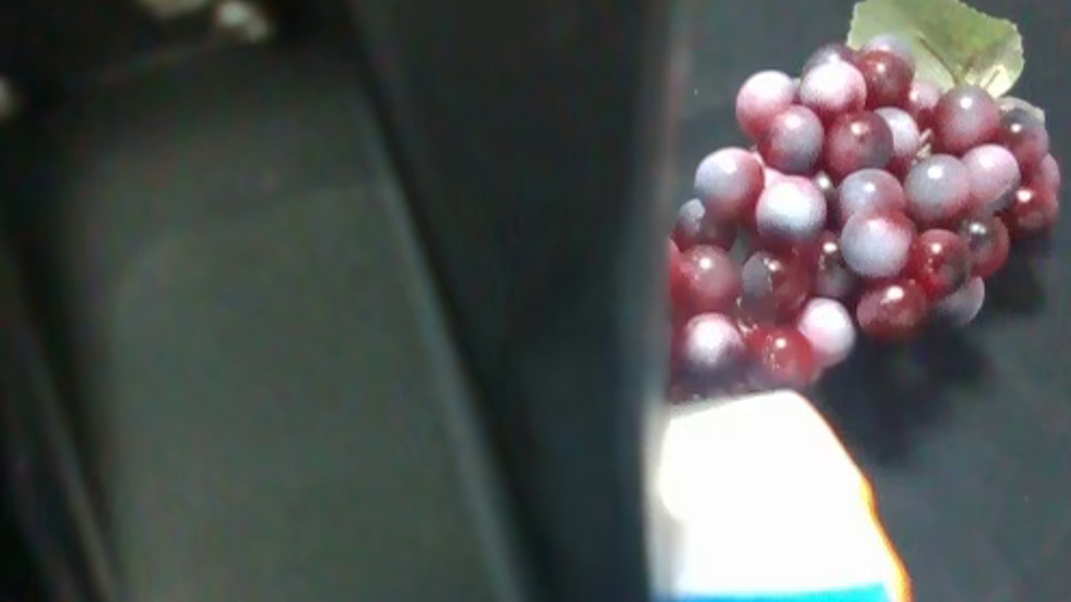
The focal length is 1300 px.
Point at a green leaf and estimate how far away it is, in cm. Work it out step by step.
Location: (944, 40)
Endpoints: (855, 5), (1019, 73)
Size in pixels = √((1019 - 855)² + (73 - 5)²) = 178 px
Actual size ≈ 5.1 cm
Distance = focal length · actual size / size in pixels = 1300 · 5.1 / 178 = 37.2 cm
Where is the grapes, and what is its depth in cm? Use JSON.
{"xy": [862, 224], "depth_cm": 32.8}
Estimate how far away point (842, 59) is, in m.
0.362
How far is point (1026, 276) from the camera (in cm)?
39.1
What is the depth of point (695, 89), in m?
0.415
